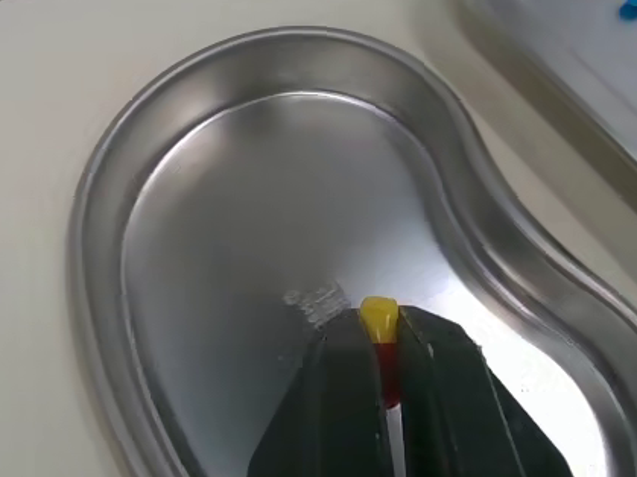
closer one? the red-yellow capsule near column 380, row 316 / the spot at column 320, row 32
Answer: The red-yellow capsule near column 380, row 316
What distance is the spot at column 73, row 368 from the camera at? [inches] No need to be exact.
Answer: Around 6 in
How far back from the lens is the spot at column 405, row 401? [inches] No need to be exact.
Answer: Around 3 in
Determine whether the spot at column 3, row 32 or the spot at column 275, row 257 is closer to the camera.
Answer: The spot at column 275, row 257
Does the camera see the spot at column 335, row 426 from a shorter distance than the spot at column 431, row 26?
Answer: Yes
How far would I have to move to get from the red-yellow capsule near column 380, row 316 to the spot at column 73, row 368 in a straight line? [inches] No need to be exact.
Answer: Around 4 in
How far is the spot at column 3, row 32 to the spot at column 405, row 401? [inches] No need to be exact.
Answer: Around 8 in
